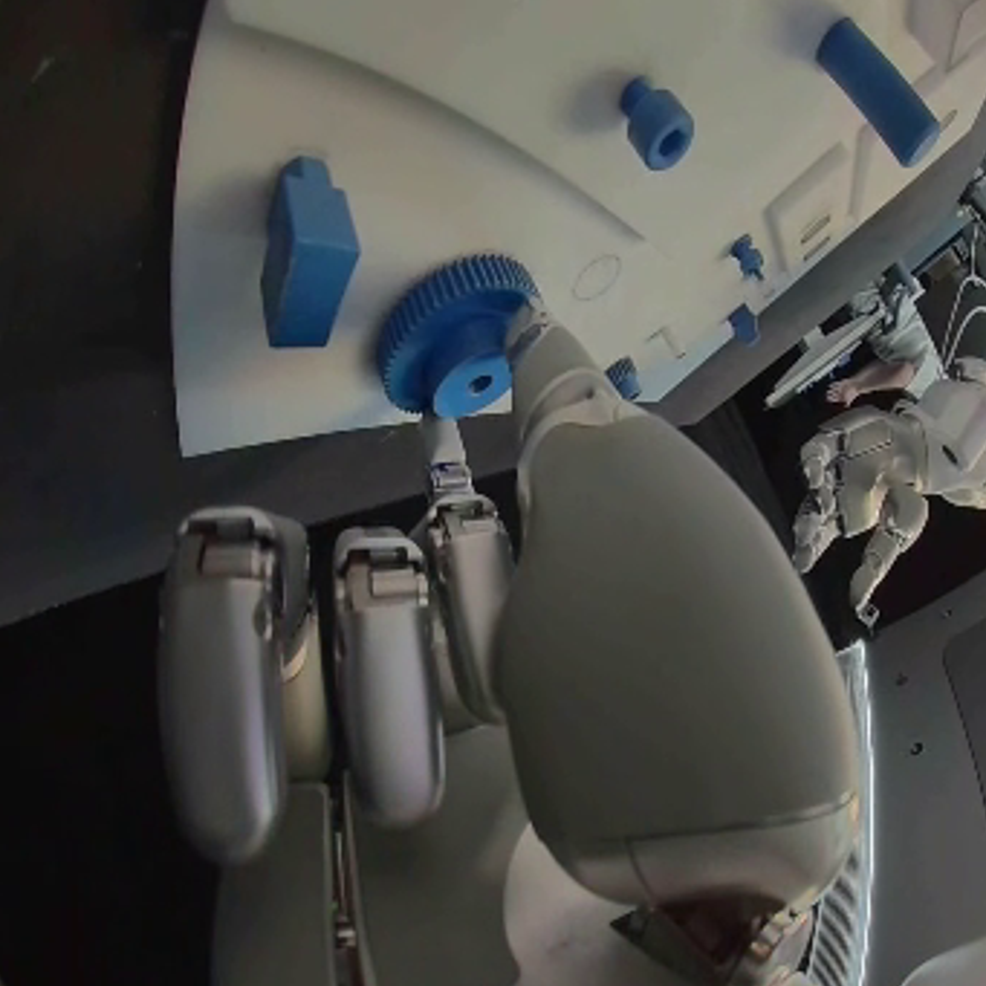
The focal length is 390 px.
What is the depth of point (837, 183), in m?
0.152
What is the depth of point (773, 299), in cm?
30.4
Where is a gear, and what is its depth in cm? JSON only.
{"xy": [455, 339], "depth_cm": 11.8}
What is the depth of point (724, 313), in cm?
27.0
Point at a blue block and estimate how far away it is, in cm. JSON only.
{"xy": [307, 253], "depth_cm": 5.6}
